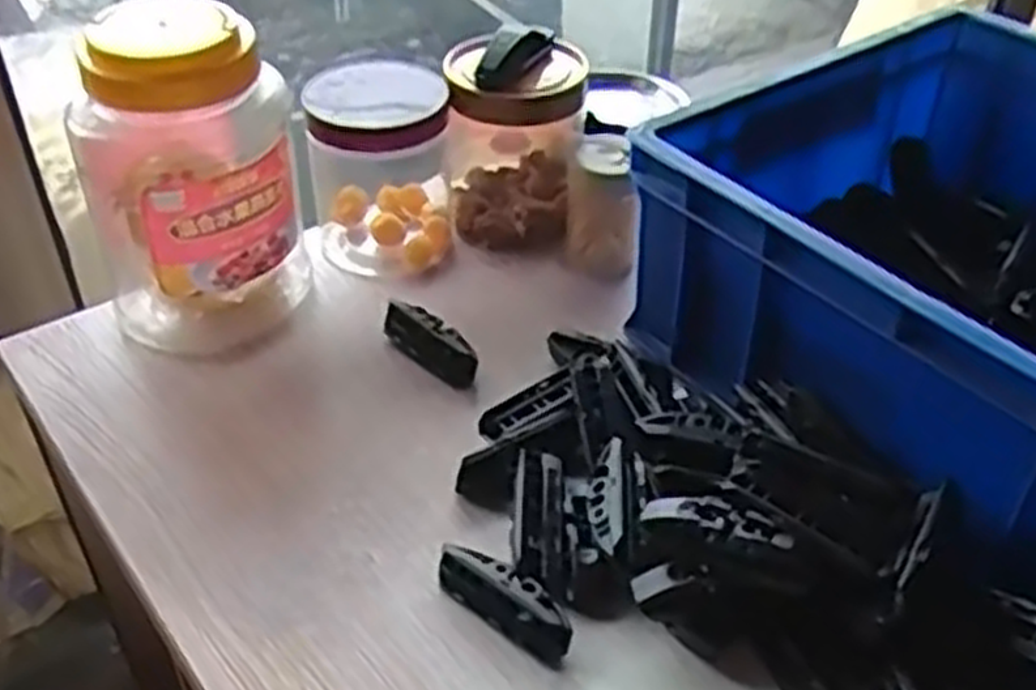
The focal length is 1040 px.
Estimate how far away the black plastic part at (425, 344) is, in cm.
58.7
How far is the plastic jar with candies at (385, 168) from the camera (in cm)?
64.9
